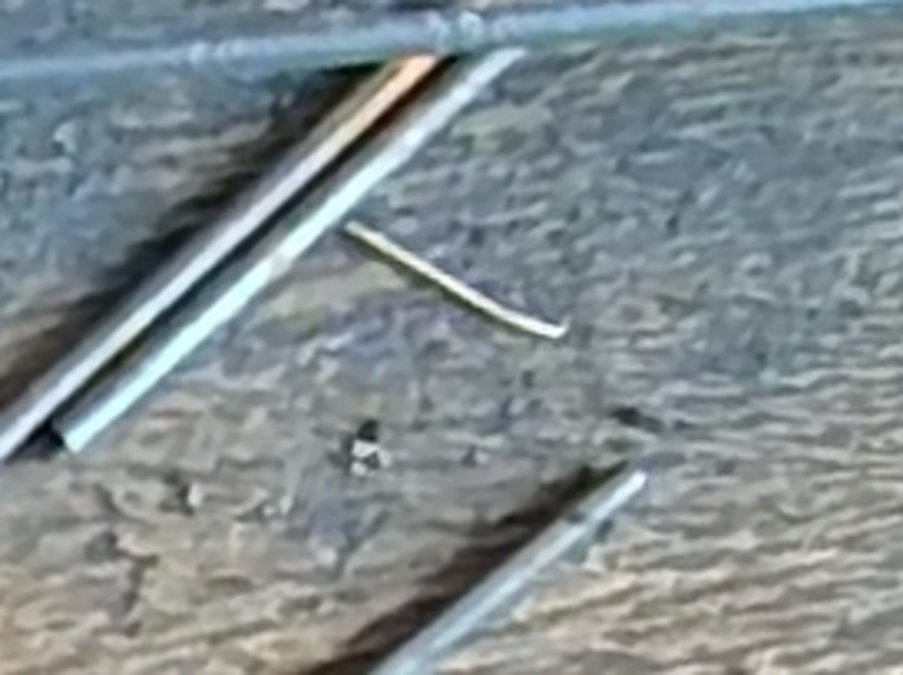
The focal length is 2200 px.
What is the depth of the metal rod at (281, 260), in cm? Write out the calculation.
Edges: (58, 444), (503, 49)
True size ≈ 17.2 cm
Apparent size = √((503 − 58)² + (444 − 49)²) = 595 px
Depth = focal length × true size / apparent size = 2200 × 17.2 / 595 = 63.6 cm
